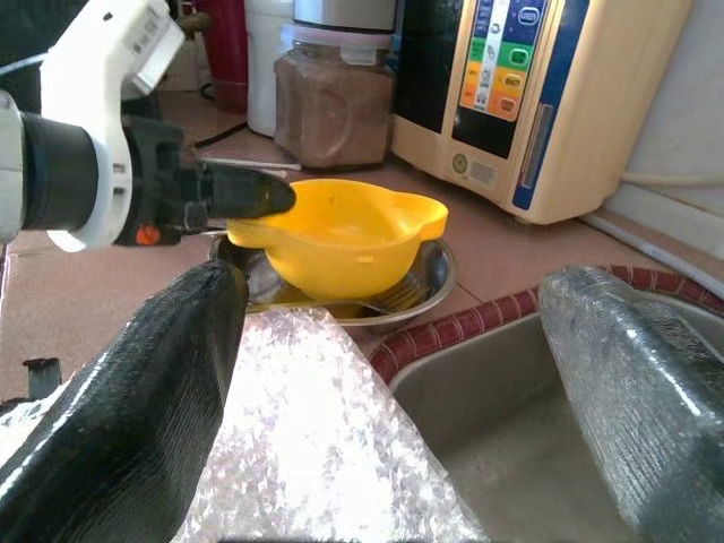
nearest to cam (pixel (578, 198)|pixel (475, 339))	pixel (475, 339)
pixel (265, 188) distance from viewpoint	256 millimetres
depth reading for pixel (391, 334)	276 millimetres
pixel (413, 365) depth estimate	284 millimetres
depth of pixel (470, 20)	402 millimetres
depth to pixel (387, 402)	186 millimetres
